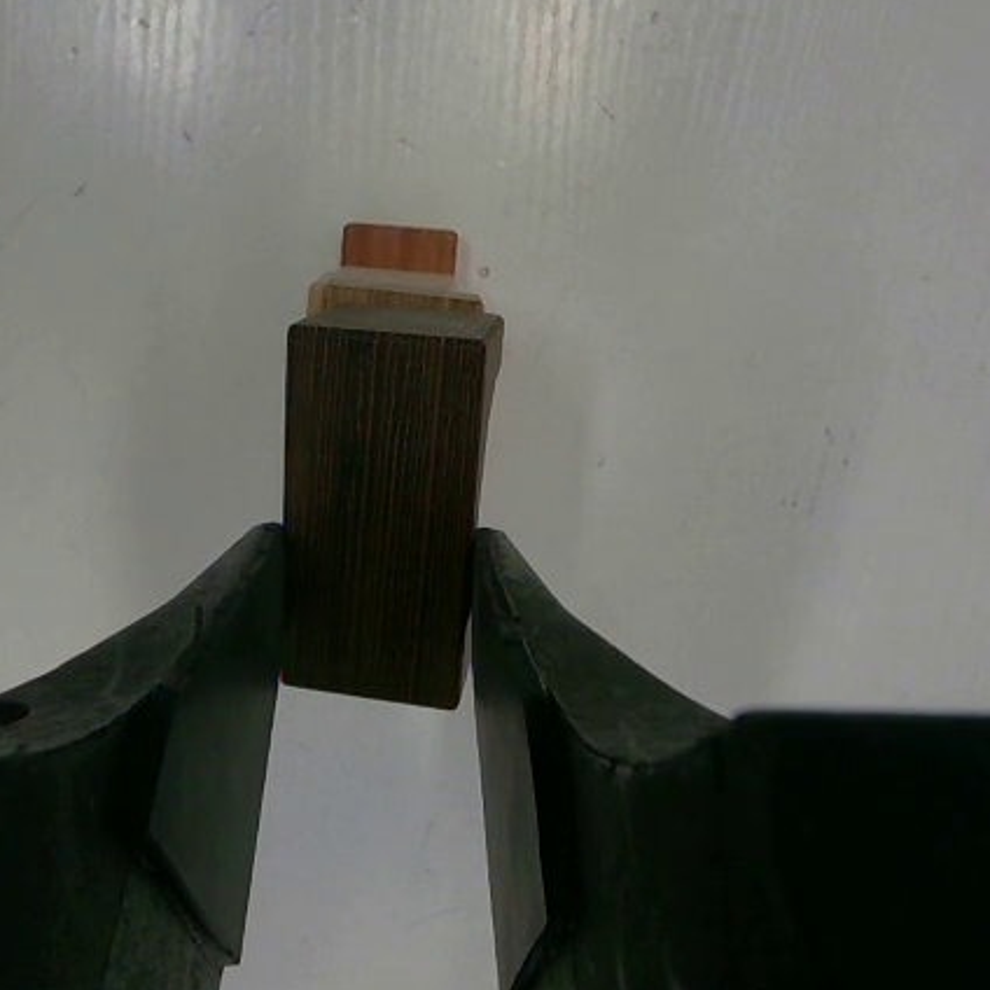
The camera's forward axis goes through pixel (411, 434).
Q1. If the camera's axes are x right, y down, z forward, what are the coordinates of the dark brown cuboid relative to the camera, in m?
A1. (-0.004, 0.011, 0.143)

